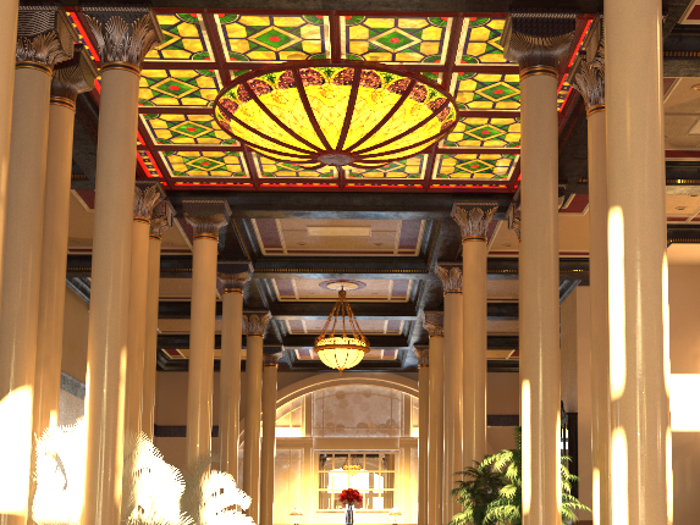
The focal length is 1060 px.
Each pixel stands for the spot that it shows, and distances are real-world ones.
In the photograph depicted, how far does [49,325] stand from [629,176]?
6.28 m

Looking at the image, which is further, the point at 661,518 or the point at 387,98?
the point at 387,98

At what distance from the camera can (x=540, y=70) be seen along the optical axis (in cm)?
1022

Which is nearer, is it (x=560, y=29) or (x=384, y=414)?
(x=560, y=29)

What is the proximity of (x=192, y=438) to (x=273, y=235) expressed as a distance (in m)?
4.76

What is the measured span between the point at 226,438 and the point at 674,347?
882cm

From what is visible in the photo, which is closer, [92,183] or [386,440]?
[92,183]

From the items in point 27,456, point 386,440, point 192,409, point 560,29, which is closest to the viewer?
point 27,456

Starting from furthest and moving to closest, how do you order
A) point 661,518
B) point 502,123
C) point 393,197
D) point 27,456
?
1. point 393,197
2. point 502,123
3. point 27,456
4. point 661,518

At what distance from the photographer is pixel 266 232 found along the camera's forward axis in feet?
60.6

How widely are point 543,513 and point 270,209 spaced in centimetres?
822

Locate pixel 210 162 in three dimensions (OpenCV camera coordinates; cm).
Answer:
(-193, -134, 1513)

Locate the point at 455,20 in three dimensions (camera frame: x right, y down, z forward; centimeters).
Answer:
(104, -240, 1101)

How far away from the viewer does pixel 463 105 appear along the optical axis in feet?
43.0

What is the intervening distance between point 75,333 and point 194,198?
26.4 feet

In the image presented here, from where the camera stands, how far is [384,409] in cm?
3122

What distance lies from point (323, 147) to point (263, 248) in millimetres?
6650

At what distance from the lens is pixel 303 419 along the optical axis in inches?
1226

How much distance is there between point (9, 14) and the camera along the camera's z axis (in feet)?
22.1

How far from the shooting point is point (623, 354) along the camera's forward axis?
6.12m

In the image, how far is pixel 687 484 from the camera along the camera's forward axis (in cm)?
1969

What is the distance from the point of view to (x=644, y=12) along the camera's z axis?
6601mm

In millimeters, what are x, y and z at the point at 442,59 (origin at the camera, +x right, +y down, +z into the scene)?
(996, -2182, 11902)
